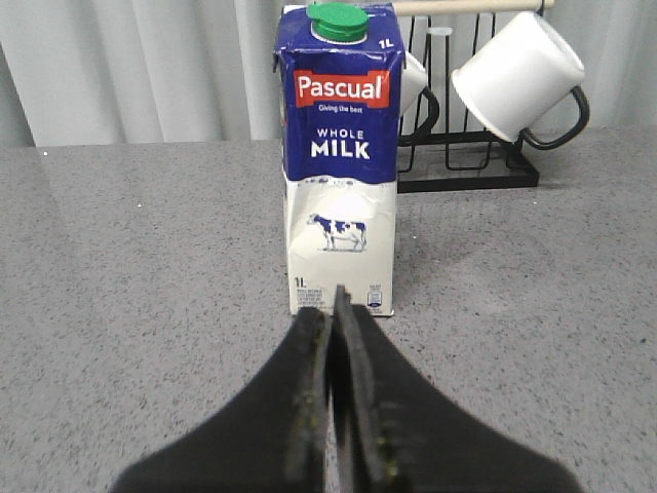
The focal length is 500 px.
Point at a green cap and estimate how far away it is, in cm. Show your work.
Position in the image: (339, 21)
Edge pixels: (312, 22), (368, 22)
Size in the image = 368 - 312 = 56 px
True size ≈ 3.1 cm
Depth = focal length × true size / size in the image = 500 × 3.1 / 56 = 27.7 cm
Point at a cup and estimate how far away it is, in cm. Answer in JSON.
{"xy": [526, 69], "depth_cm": 45.2}
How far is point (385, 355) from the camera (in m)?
0.088
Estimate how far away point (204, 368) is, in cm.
33.8
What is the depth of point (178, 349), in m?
0.354
